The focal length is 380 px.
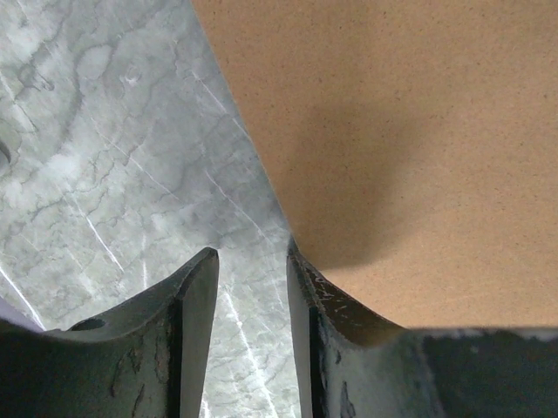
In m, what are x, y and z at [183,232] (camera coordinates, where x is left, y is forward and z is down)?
(0.040, 0.157, 0.010)

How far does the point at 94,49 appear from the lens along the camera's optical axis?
12.0 centimetres

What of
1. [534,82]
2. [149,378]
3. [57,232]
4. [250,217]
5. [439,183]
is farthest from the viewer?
[57,232]

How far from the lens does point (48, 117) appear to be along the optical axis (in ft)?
0.451

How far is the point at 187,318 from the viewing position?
0.097m

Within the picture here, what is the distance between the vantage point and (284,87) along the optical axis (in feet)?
0.378

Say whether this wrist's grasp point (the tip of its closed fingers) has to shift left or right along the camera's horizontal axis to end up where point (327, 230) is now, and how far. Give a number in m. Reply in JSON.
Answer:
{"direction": "right", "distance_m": 0.029}

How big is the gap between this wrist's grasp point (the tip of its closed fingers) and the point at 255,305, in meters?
0.035

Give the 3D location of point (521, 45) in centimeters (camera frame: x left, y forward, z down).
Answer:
(-6.2, 9.8, -4.2)

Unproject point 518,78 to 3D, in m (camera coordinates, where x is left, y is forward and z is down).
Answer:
(-0.064, 0.102, -0.035)

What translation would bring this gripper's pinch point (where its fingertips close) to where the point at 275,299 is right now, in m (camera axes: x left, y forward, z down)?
(-0.009, 0.019, 0.022)

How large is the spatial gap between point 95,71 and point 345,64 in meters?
0.082

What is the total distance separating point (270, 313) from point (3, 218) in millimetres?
135

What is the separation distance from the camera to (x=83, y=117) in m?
0.135

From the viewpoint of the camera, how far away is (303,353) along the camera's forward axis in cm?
10.0

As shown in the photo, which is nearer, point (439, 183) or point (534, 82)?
point (534, 82)

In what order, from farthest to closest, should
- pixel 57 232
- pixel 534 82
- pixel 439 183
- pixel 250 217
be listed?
1. pixel 57 232
2. pixel 250 217
3. pixel 439 183
4. pixel 534 82

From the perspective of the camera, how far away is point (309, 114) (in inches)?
4.65

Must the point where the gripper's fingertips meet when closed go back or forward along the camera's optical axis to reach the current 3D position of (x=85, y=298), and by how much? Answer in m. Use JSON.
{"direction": "forward", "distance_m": 0.047}

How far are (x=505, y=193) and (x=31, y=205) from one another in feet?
0.618

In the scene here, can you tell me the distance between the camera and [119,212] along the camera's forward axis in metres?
0.157

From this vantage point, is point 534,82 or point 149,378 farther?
point 534,82

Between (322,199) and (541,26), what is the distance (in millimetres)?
77

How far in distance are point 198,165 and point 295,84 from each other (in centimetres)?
4.7

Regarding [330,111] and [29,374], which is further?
[330,111]

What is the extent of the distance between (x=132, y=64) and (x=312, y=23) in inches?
2.32

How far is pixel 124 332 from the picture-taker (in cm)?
6.9
